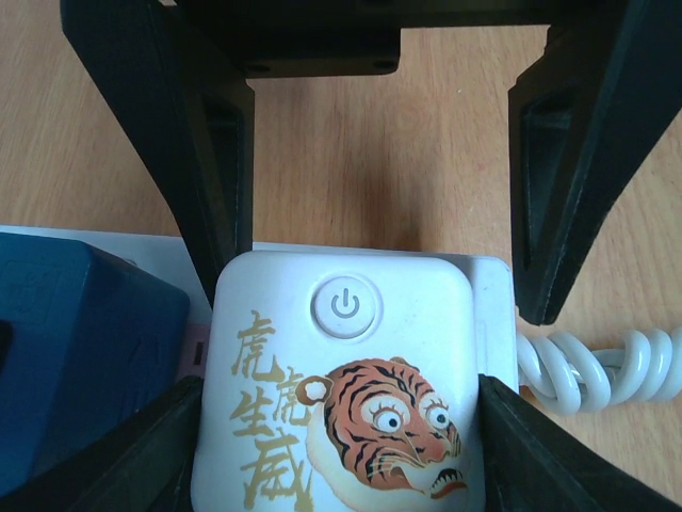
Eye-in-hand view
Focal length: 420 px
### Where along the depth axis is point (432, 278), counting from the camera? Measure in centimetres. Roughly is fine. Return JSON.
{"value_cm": 9}

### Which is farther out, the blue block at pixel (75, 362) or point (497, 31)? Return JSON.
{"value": "point (497, 31)"}

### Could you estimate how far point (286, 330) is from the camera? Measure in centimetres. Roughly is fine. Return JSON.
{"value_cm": 9}

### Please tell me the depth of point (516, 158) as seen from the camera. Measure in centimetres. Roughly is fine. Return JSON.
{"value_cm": 12}

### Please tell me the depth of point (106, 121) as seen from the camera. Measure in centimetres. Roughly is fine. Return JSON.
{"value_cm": 21}

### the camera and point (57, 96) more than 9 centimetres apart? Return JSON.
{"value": true}

